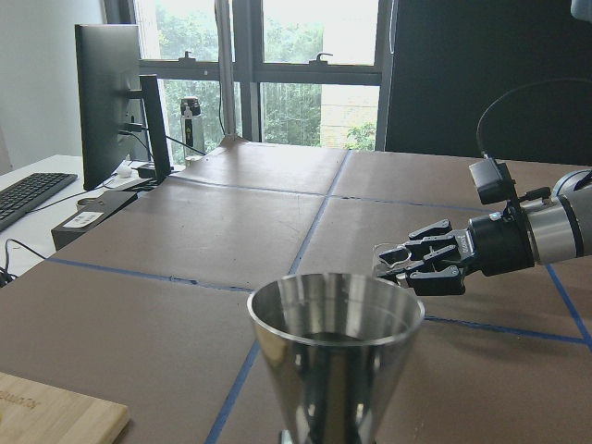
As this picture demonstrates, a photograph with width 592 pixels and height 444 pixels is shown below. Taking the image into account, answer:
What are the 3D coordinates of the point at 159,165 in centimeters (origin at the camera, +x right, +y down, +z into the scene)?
(-36.0, -15.6, 113.0)

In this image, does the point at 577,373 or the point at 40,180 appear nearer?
the point at 577,373

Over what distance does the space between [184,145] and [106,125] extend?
37.7 centimetres

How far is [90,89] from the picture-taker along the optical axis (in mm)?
826

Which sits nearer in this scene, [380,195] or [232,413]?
[232,413]

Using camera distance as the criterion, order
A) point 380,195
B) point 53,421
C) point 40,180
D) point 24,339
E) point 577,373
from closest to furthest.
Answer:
1. point 53,421
2. point 577,373
3. point 24,339
4. point 380,195
5. point 40,180

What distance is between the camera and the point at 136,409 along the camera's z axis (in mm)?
435

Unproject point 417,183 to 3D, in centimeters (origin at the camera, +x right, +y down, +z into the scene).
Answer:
(29.5, -10.0, 104.9)

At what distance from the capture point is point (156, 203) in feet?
3.00

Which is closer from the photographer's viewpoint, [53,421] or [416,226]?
[53,421]

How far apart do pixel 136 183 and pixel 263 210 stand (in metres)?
0.50

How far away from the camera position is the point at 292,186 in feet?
3.35

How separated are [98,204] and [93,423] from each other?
2.282 ft

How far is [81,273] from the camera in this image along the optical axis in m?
0.66

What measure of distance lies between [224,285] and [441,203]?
0.53 meters

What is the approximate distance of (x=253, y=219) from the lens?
33.50 inches

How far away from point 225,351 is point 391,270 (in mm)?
232

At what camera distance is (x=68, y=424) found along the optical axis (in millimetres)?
395

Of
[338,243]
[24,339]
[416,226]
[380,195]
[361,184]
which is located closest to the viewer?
[24,339]

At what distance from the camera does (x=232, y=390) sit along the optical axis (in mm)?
458

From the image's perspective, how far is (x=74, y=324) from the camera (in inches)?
21.83

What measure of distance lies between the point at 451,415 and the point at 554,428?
97mm

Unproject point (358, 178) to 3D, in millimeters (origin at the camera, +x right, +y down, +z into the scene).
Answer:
(155, -114, 1074)
